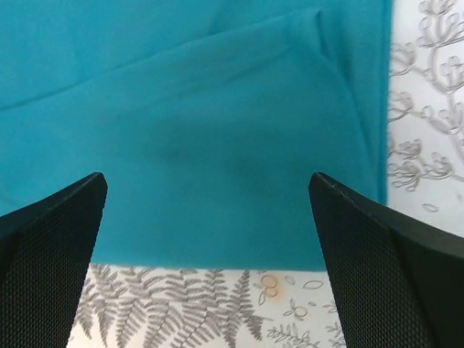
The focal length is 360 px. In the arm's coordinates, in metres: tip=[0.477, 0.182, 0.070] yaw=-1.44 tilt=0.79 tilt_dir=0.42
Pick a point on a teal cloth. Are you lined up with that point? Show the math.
Teal cloth: pixel (194, 56)
Where the gripper would land if lowered straight down: (235, 157)
Gap right in the image ≈ -0.023 m
Gap up in the image ≈ 0.055 m
Image right, in the arm's axes = (cos(yaw), sin(yaw)) = (cos(-1.44), sin(-1.44)) = (0.130, -0.991)
Image up, in the arm's axes = (-sin(yaw), cos(yaw)) = (0.991, 0.130)
Move = gap right × image right + gap up × image up = -0.023 × (0.130, -0.991) + 0.055 × (0.991, 0.130) = (0.052, 0.030) m
New position = tip + move = (0.477, 0.182) + (0.052, 0.030) = (0.529, 0.212) m
Distance to move = √(0.052² + 0.030²) = 0.060 m
Lined up (within 0.02 m)? 0.060 ≥ 0.02, so no
